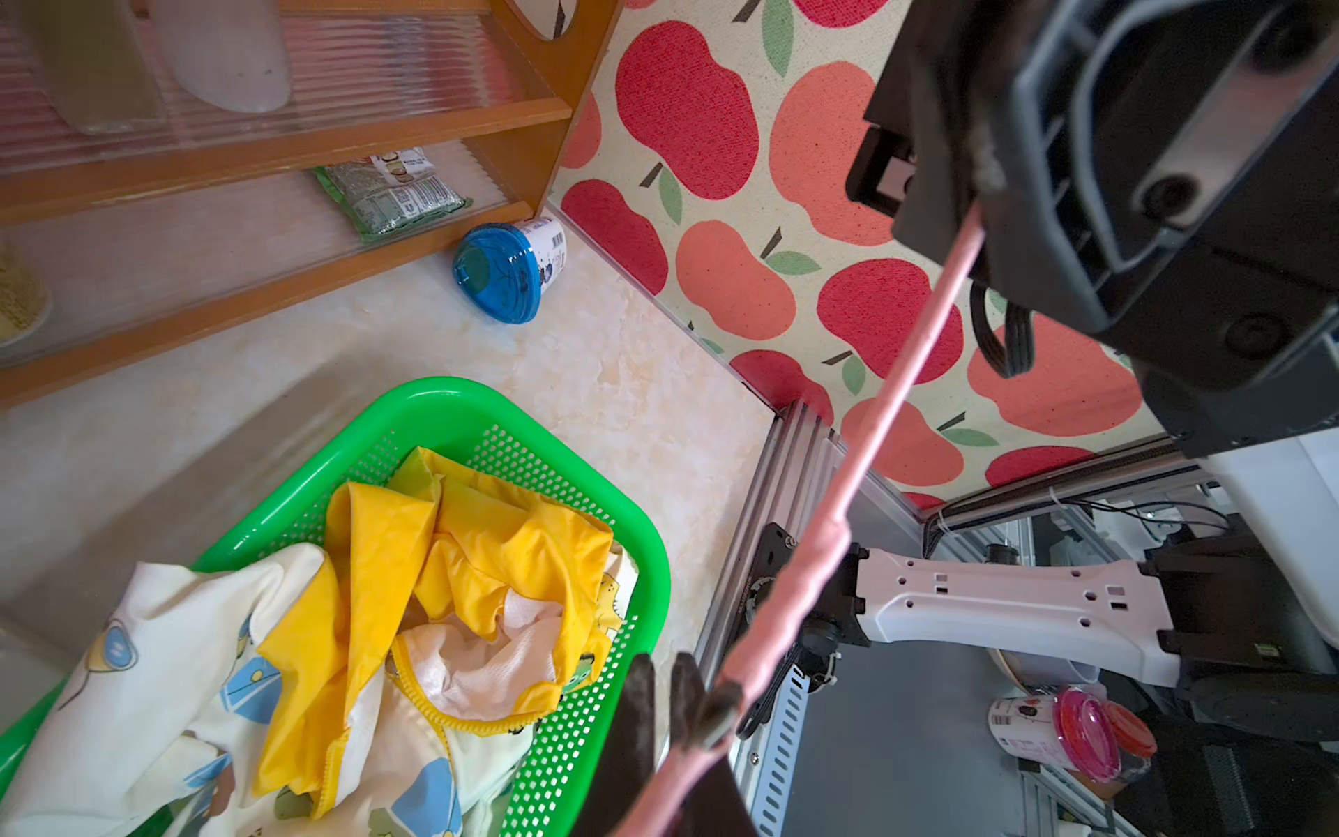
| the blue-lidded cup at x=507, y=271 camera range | 47.9 cm |
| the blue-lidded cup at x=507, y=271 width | 11.6 cm |
